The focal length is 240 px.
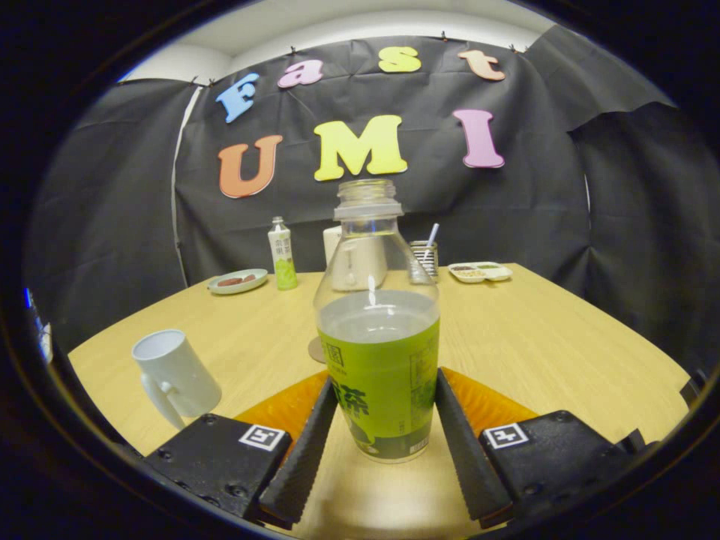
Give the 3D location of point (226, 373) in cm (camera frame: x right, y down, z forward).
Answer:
(-17.8, 15.1, 25.0)

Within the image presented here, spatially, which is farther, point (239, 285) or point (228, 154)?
point (228, 154)

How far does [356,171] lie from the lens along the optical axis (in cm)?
79.5

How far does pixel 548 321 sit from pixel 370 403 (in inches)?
13.78

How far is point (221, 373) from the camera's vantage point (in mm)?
249

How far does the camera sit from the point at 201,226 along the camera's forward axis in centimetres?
93.1

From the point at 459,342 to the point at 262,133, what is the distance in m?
1.117

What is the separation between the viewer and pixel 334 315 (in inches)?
4.01

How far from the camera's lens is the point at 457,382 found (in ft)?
0.365

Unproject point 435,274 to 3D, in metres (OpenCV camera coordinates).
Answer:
(0.184, 0.011, 0.574)

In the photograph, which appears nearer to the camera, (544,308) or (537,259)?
(544,308)

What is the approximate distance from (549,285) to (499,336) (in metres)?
0.327

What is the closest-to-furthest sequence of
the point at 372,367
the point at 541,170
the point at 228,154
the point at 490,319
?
the point at 372,367
the point at 490,319
the point at 541,170
the point at 228,154

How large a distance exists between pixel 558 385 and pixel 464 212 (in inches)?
27.96

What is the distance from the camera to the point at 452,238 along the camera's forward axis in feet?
2.535

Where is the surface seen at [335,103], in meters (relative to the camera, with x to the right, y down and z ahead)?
(-0.125, -0.764, 0.739)

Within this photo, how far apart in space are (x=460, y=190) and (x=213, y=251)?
3.448 ft

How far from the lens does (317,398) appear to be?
10.4 cm

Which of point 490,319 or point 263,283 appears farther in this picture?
point 263,283

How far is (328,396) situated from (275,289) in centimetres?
60.0

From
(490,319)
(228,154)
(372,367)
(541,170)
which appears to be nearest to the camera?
(372,367)

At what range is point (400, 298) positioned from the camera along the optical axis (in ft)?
0.322

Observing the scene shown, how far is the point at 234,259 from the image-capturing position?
94.2 cm
